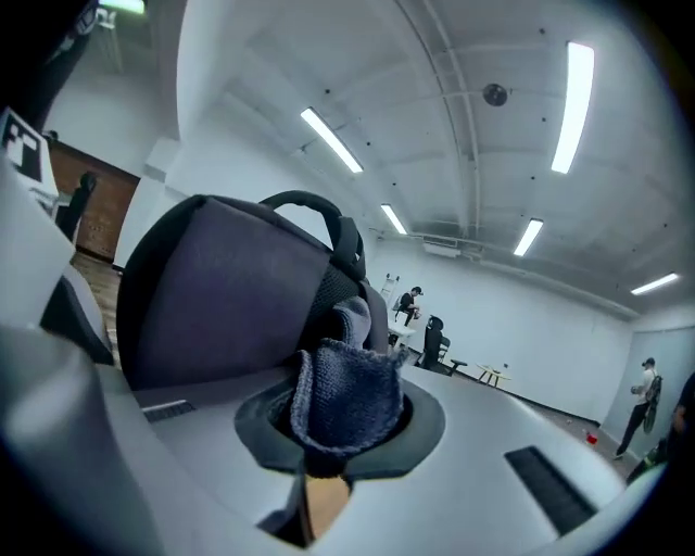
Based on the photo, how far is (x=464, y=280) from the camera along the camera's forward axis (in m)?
3.61

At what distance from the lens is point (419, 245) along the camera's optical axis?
183.65 inches

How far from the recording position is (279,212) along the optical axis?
3049mm

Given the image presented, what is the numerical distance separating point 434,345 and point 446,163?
2.75 m

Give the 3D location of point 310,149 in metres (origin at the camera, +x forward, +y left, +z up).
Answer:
(2.655, 0.662, 2.406)

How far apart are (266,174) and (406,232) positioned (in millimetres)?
3261

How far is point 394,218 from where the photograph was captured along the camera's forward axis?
3.32 meters

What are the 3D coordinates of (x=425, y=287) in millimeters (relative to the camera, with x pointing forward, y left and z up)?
(4197, -2184, -329)

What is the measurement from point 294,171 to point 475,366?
577.4 cm

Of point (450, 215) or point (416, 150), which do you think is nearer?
point (416, 150)

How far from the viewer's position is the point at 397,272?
4.84m

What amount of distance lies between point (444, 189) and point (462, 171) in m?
0.69

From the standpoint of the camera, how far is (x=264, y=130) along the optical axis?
223.0 centimetres

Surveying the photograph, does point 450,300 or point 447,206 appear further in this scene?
point 450,300

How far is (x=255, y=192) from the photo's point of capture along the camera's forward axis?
2.62 m

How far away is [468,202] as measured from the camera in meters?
2.66

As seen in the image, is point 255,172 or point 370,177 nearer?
point 255,172

